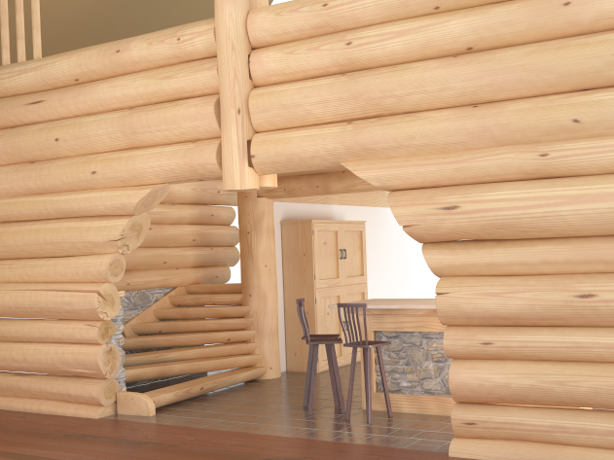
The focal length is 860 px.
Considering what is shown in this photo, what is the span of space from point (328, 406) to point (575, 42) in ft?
17.3

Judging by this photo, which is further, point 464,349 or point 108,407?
point 108,407

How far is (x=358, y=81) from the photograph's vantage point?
843cm

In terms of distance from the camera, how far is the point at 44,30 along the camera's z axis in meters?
12.8

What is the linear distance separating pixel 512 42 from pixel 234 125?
294 centimetres

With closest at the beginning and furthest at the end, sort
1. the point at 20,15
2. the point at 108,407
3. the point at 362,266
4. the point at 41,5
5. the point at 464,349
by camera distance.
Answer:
the point at 464,349, the point at 108,407, the point at 20,15, the point at 41,5, the point at 362,266

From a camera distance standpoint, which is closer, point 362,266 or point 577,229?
point 577,229

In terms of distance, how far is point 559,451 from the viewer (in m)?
7.37

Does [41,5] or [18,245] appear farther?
[41,5]

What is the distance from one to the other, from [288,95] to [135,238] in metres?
2.88

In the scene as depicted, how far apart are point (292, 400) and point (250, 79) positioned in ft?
13.9

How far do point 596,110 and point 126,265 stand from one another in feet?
24.2

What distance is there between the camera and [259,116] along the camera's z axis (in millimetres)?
9057

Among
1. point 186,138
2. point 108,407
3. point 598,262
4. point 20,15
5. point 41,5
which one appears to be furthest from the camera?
point 41,5

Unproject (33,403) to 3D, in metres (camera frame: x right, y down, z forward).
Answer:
(-3.48, 2.20, 10.79)

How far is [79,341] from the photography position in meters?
10.4

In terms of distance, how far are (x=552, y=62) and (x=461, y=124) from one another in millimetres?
929

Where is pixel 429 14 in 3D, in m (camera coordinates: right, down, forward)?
(1.15, -2.03, 8.25)

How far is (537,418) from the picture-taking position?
752 centimetres

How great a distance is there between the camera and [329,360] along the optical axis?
10556 mm

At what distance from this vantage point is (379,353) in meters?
9.70

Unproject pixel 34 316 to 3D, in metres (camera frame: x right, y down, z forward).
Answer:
(-3.48, 1.10, 10.86)

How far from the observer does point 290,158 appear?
8.85 metres
